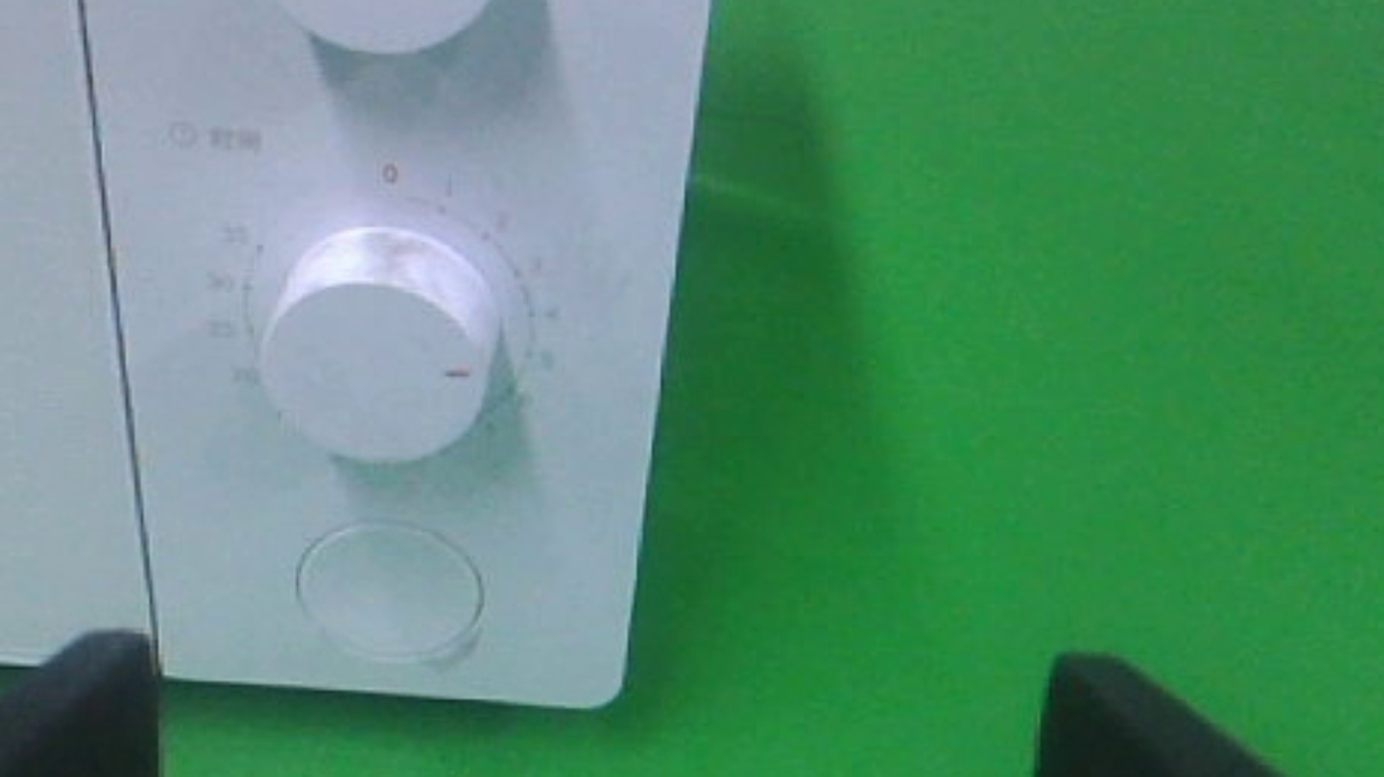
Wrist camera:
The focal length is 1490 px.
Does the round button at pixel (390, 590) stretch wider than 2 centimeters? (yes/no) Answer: Yes.
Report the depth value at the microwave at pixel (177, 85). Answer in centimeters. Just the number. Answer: 23.0
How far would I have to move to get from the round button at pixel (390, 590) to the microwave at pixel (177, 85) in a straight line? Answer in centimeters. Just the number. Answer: 10.5
